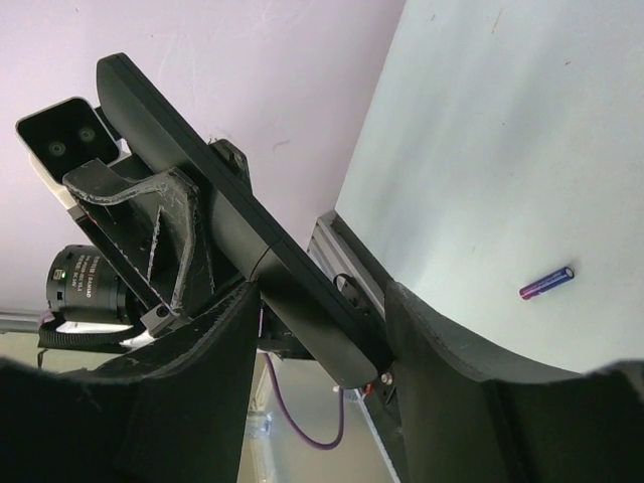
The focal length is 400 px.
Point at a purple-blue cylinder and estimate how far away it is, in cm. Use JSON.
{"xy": [565, 274], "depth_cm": 28.7}
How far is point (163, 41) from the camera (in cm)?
59.2
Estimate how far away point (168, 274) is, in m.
0.187
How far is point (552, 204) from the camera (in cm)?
31.5
